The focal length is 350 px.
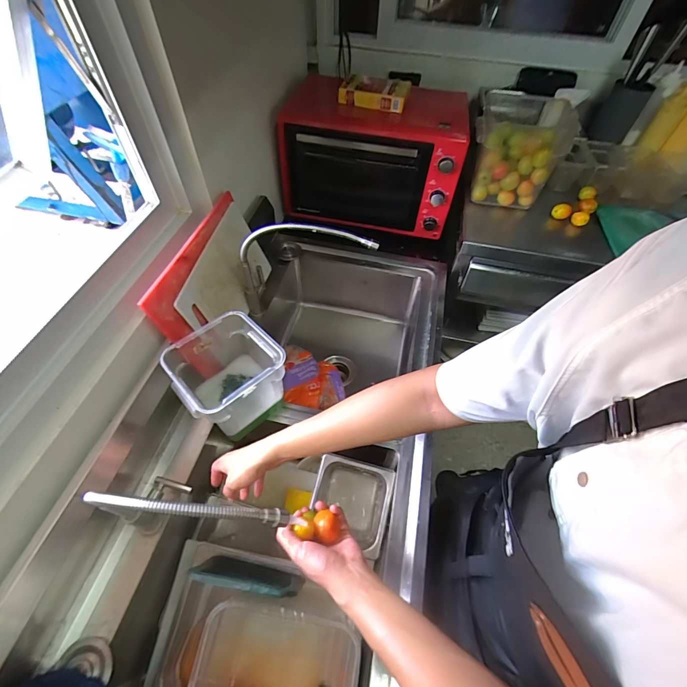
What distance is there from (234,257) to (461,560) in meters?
0.792

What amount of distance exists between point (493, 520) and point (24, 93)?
1.008 meters

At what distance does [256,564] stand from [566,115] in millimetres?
1313

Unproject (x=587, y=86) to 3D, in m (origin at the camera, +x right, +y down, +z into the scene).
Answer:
(0.799, -0.842, 1.142)

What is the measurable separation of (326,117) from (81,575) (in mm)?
1209

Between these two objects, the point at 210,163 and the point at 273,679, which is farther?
the point at 210,163

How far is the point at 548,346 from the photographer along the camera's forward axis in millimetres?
309

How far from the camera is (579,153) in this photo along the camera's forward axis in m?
1.102

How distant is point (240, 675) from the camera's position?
2.107ft

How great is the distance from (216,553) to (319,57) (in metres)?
1.727

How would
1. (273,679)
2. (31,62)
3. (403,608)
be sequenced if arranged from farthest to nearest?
(273,679) → (31,62) → (403,608)

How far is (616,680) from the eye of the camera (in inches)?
8.71

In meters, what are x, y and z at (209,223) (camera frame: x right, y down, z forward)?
(-0.309, -0.276, 0.803)

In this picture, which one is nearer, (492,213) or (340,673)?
(340,673)

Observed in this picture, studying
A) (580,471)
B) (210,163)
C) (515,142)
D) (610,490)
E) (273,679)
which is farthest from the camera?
(210,163)

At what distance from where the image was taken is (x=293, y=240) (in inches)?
44.53

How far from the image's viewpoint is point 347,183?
129.1 cm

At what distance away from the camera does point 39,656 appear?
524 mm

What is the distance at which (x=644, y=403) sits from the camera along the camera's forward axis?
0.234m

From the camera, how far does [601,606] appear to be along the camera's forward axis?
24.5cm

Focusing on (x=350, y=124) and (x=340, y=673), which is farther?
(x=350, y=124)

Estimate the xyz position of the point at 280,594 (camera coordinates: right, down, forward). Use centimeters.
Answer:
(-10.0, 39.6, 55.0)

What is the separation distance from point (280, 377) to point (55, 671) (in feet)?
1.777
